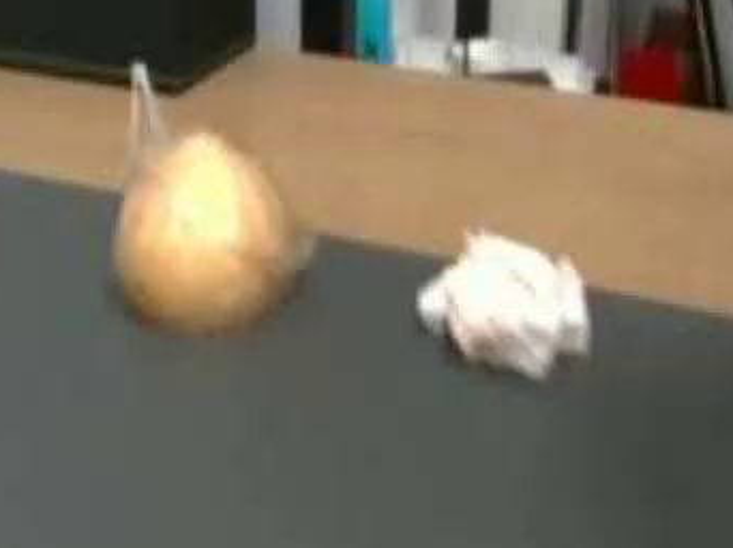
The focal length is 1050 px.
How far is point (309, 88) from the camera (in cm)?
73.6
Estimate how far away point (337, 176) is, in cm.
59.9
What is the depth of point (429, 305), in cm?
44.3
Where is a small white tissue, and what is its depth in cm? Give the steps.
Pixel: (504, 300)
Endpoints: (431, 280), (587, 332)
Size in the image = √((587 − 431)² + (332 − 280)²) = 164 px
Real size ≈ 6.8 cm
Distance = focal length × real size ÷ size in the image = 1050 × 6.8 ÷ 164 = 43.5 cm
